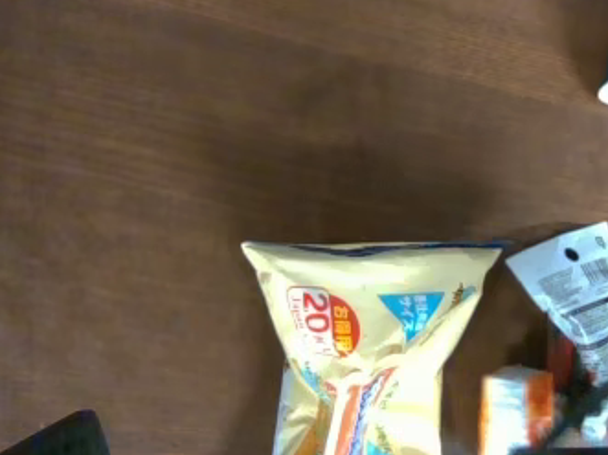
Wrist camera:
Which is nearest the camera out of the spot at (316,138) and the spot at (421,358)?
Of the spot at (316,138) and the spot at (421,358), the camera is closer to the spot at (421,358).
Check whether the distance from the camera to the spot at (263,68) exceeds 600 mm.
no
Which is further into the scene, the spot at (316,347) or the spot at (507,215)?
Between the spot at (316,347) and the spot at (507,215), the greater distance from the camera belongs to the spot at (507,215).
